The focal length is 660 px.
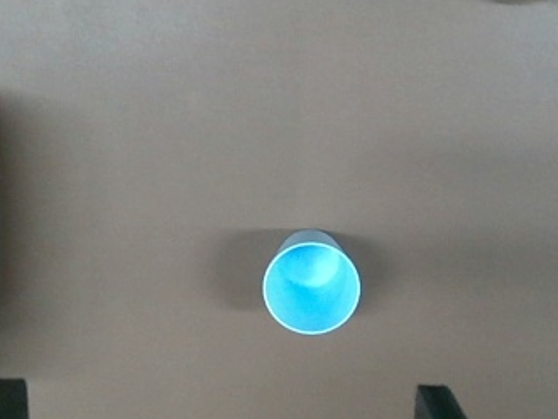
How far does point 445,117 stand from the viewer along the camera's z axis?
1.903 ft

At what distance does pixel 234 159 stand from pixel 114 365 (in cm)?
23.3

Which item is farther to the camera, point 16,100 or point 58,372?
point 58,372

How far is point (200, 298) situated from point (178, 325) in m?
0.04

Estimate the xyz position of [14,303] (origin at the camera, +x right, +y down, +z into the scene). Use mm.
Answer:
(-252, 89, 622)

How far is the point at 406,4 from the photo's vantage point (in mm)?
559

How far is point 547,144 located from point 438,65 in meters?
0.12

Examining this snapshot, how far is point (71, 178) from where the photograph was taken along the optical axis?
0.59m

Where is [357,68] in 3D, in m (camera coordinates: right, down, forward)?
(0.069, -0.124, 0.571)

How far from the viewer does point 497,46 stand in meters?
0.57

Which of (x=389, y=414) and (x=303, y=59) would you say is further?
(x=389, y=414)

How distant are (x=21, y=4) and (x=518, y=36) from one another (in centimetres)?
43.6

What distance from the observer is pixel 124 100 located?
1.901 ft

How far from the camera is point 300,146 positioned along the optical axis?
0.59 meters

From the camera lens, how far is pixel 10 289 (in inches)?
24.39

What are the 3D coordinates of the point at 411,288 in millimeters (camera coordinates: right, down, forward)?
(123, 72, 615)

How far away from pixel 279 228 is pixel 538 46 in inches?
10.96

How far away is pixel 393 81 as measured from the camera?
0.57 meters

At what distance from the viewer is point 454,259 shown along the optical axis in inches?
23.98

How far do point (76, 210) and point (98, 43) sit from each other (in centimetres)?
15.4
